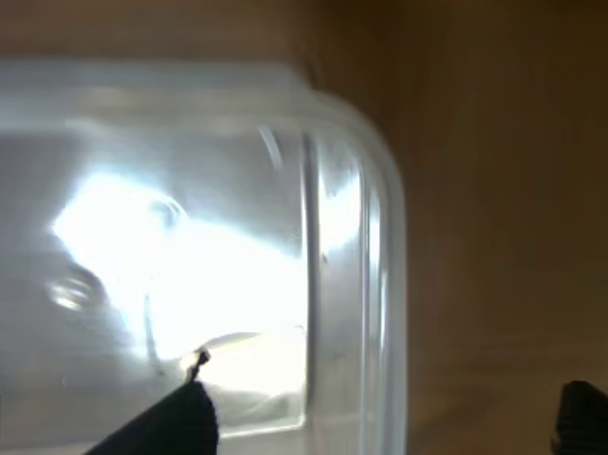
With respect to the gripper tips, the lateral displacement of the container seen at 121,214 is 9.2 centimetres to the left.
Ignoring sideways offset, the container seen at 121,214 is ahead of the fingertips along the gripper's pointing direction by 10.2 centimetres.
